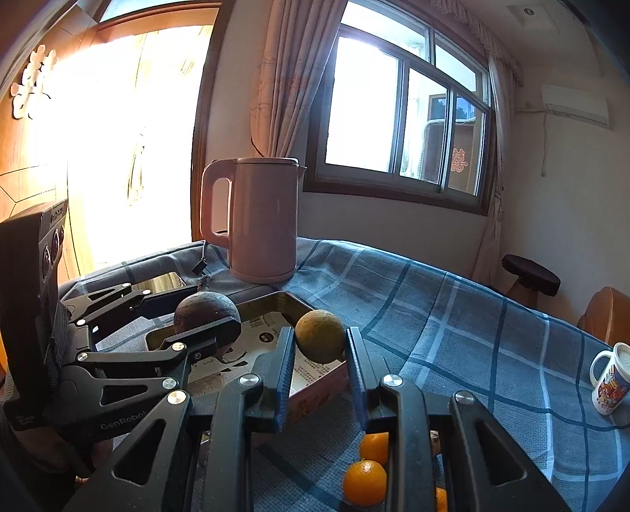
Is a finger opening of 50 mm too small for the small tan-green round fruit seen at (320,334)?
No
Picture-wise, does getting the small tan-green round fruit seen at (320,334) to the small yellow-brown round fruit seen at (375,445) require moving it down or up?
Down
